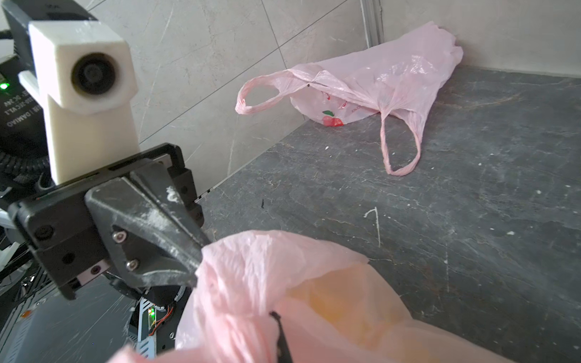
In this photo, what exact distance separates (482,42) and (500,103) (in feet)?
0.563

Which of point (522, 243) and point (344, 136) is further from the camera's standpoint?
point (344, 136)

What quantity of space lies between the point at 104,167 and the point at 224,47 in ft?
1.754

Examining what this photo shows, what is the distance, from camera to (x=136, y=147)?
15.5 centimetres

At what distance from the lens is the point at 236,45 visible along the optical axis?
0.592m

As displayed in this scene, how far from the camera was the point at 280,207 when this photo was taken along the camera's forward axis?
1.604ft

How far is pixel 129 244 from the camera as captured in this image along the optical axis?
12.6 centimetres

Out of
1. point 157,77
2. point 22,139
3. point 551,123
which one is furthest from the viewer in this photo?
point 157,77

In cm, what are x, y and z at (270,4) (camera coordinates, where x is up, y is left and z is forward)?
(40.6, 5.2, 59.2)

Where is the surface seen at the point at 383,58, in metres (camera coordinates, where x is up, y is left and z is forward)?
(0.258, -0.206, 0.567)

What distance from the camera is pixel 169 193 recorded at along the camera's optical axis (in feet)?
0.435

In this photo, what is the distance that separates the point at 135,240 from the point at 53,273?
0.045 metres

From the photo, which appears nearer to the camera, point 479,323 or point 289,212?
point 479,323

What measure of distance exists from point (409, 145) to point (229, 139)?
45.6 centimetres

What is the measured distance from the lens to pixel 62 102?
0.305 feet

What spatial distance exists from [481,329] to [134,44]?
0.714m

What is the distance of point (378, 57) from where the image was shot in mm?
577

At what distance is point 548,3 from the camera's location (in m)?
0.439

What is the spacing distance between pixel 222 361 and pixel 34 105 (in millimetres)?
193

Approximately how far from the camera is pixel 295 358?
3.02 inches

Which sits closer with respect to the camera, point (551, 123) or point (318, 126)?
point (551, 123)

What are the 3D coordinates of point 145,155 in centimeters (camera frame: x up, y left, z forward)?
(1.8, 10.4, 16.2)

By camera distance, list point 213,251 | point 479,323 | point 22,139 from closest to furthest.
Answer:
1. point 213,251
2. point 22,139
3. point 479,323
